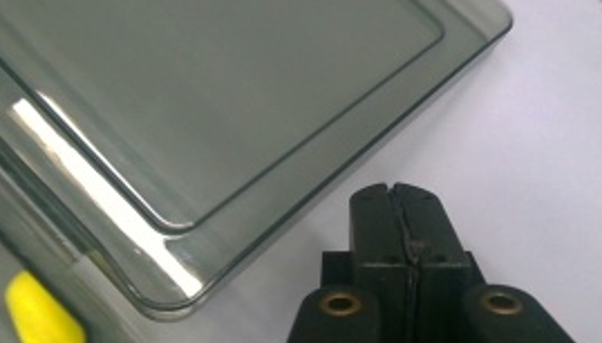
How far away from the viewer does the spot at pixel x=227, y=272 sit? (Unit: inches)
=> Around 4.6in.
depth from camera for the spot at pixel x=576, y=169
(Unit: inches)
=> 5.6in or so.
Distance between the yellow blob near x=48, y=326 and the spot at pixel x=173, y=164 please
(Unit: inches)
If it isn't there, say none.
=> Somewhere around 1.8in.
